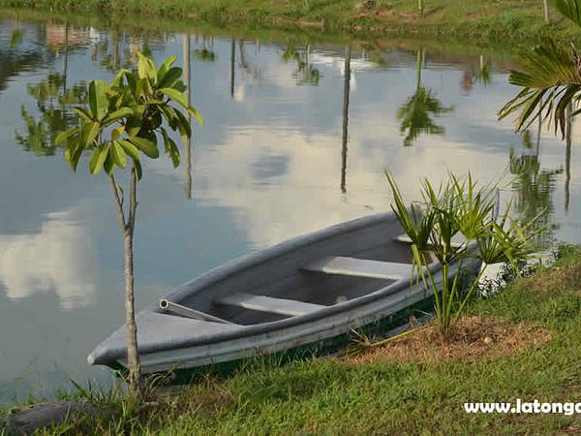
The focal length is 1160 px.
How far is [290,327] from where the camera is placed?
32.4 feet

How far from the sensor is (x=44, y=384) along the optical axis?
10.0 meters

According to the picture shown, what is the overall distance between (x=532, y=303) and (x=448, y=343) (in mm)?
1673

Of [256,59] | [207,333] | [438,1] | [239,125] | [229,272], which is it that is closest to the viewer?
[207,333]

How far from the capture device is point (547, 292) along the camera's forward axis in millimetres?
11431

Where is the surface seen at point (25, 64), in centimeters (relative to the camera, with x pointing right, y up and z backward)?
(-861, 499, -3775)

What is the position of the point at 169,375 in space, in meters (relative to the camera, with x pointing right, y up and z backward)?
(-0.96, -1.25, -9.22)

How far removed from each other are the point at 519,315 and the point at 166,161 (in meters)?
12.3

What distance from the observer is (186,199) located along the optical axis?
60.5 ft

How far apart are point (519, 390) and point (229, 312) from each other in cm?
362

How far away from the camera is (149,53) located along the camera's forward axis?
3826cm

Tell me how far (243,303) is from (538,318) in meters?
2.72

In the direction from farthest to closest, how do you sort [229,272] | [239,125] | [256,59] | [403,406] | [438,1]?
[438,1] > [256,59] > [239,125] > [229,272] > [403,406]

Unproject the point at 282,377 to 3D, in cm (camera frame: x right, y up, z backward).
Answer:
(-6, -123, -900)

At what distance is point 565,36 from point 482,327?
1439 inches

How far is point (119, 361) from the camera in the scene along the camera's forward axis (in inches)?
349

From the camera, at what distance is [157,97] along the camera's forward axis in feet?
26.2

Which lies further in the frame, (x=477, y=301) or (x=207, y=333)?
(x=477, y=301)

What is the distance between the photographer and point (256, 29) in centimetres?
5046

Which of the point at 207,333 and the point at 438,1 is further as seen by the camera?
the point at 438,1

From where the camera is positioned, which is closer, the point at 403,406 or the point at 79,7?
the point at 403,406

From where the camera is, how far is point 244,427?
24.8 ft

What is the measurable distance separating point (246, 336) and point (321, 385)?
1055 mm
